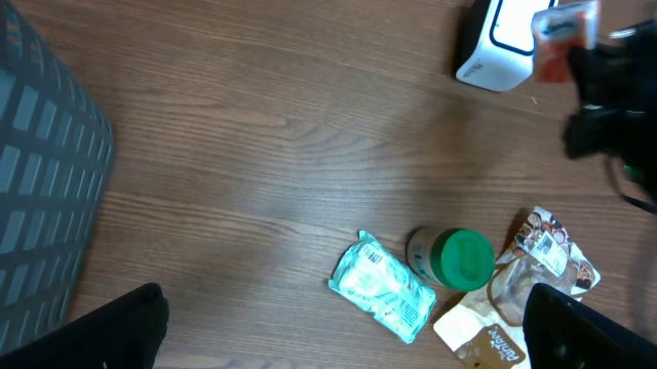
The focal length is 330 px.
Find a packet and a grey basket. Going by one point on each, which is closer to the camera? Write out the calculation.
Packet: pixel (373, 280), depth ≈ 39.0 cm
Grey basket: pixel (55, 129), depth ≈ 24.0 cm
Compare the depths: 24.0 < 39.0
Closer to the camera: grey basket
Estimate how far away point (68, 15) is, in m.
0.373
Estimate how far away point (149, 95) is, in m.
0.382
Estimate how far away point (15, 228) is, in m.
0.221
